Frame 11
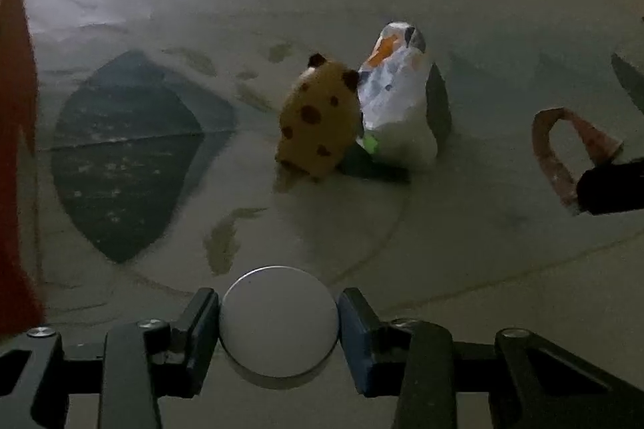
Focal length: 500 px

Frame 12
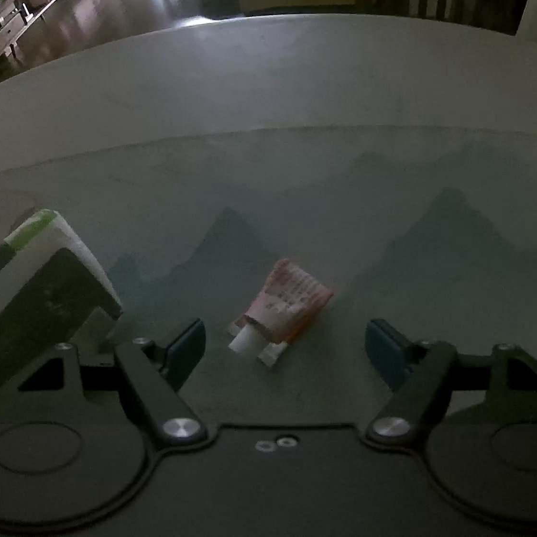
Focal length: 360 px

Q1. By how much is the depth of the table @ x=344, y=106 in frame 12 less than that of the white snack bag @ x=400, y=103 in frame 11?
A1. 2 in

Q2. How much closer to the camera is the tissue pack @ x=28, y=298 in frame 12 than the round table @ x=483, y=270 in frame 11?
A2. 6 in

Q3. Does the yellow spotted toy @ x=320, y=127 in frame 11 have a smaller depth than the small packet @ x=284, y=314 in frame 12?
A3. No

